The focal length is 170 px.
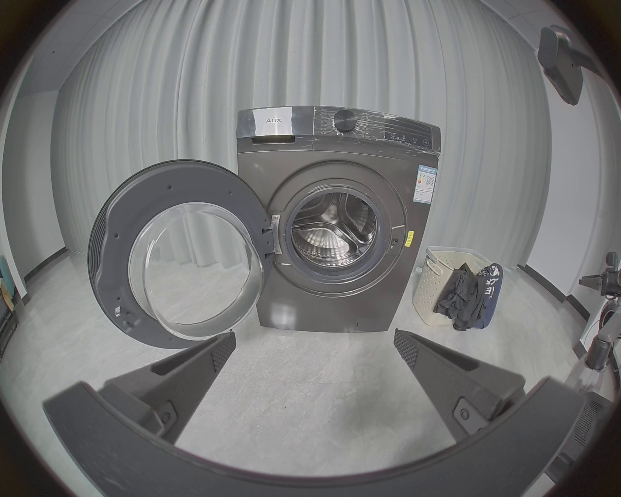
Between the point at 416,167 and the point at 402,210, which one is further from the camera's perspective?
the point at 402,210

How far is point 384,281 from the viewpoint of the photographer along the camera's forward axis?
57.4 centimetres

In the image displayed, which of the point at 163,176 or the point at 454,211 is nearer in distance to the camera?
the point at 163,176

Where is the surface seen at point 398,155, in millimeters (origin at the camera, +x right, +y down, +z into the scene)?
(238, -254, 395)

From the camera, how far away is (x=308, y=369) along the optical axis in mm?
565

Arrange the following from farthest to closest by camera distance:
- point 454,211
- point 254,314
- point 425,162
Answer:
point 454,211 > point 254,314 > point 425,162

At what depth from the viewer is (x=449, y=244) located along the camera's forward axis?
3.608 ft

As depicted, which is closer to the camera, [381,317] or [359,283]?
[359,283]

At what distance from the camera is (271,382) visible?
507 millimetres

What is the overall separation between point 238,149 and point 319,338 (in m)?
0.77

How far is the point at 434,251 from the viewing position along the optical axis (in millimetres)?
787

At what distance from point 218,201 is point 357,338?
2.436 feet

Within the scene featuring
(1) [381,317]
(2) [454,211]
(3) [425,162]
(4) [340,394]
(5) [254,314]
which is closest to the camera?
(3) [425,162]

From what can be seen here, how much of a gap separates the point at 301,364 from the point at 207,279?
0.84 m

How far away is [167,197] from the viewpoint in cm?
24.5

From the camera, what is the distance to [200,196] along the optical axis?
29.5 centimetres

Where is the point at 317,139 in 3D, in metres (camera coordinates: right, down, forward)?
(0.017, -0.280, 0.390)

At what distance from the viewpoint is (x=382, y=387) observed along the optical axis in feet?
1.59

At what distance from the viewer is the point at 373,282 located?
580 millimetres

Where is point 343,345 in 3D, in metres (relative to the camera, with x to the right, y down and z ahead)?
(0.139, 0.417, 0.662)

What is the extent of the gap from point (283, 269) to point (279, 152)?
368 millimetres

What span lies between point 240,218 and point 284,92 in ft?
2.87

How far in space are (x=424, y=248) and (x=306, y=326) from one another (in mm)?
1037
